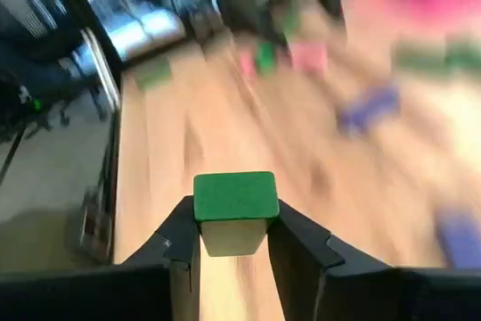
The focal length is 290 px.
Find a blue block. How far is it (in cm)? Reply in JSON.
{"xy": [367, 110], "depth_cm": 35.3}
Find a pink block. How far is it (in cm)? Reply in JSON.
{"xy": [307, 52], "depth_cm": 44.8}
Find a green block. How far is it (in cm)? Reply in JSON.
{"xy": [153, 74], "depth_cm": 59.7}
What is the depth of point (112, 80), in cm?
57.8
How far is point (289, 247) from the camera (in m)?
0.078
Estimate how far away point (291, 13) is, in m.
0.571
